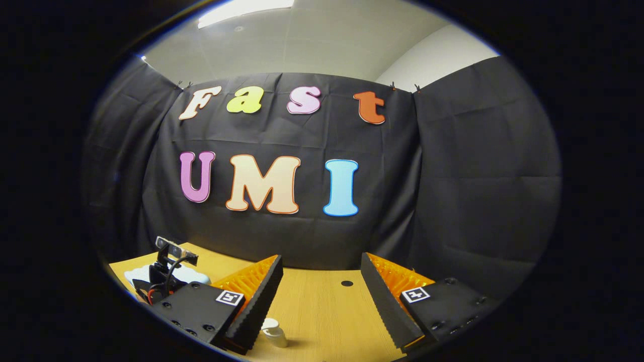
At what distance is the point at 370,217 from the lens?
0.803 metres

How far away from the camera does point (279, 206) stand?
0.762m

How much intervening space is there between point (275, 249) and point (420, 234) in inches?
32.14

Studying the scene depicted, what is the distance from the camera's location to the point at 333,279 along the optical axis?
2.249ft

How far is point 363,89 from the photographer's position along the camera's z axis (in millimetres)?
922

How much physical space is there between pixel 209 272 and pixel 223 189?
0.498m

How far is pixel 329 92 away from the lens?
900 mm

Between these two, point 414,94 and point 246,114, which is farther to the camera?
point 414,94

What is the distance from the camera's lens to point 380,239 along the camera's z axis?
824mm

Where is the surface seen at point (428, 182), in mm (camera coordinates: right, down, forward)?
(619, -18, 789)

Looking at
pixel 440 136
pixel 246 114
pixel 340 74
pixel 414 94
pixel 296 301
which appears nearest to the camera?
pixel 296 301

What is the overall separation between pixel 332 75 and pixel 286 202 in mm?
1082

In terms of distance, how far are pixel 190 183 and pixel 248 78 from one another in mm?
951

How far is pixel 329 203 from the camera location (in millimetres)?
792

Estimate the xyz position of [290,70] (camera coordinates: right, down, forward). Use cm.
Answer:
(-56.8, -232.5, 210.9)

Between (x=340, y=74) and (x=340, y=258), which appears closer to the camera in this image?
(x=340, y=258)

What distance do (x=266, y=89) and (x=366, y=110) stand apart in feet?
2.261

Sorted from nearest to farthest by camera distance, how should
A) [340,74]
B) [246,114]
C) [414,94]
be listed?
[246,114] < [414,94] < [340,74]

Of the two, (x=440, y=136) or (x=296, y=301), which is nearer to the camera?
(x=296, y=301)

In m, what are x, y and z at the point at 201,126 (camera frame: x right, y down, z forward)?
(-0.777, -0.430, 0.746)

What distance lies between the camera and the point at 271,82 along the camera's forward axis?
0.877m

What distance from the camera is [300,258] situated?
2.511 feet

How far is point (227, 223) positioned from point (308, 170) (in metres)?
0.540
